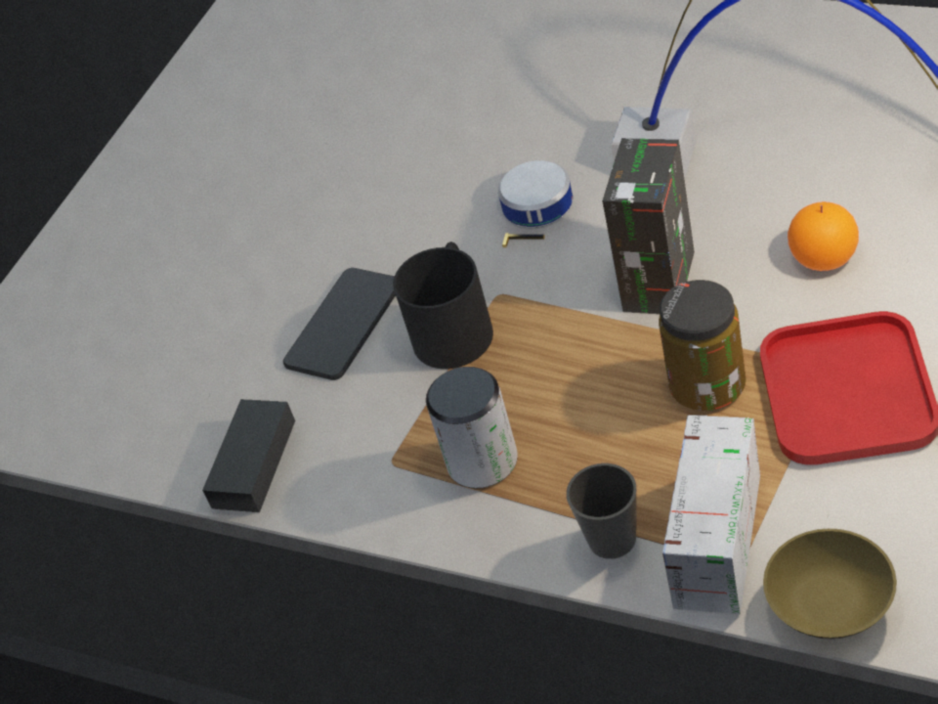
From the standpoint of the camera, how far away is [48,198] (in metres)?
3.671

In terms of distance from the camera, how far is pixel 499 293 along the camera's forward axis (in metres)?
1.873

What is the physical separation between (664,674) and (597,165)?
0.924 m

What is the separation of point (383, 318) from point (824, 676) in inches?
40.30

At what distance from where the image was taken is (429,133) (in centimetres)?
209.3

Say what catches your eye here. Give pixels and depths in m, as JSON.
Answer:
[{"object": "hex key", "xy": [521, 237], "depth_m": 1.923}, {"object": "cup", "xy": [602, 500], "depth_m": 1.605}]

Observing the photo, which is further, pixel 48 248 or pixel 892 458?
pixel 48 248

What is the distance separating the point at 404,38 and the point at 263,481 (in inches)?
30.19

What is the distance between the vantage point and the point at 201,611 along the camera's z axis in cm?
281.0

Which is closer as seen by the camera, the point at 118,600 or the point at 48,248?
the point at 48,248

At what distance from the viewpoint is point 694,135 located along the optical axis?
6.456 feet

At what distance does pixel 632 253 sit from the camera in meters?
1.743

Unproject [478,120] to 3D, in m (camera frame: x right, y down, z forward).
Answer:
(0.012, -0.291, 2.091)

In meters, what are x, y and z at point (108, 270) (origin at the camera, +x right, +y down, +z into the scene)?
(-0.441, -0.100, 2.035)

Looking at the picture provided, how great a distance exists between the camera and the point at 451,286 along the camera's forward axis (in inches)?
72.37

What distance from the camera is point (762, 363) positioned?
170.5cm

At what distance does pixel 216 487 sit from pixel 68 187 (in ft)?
6.969

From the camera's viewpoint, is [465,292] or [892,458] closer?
[892,458]
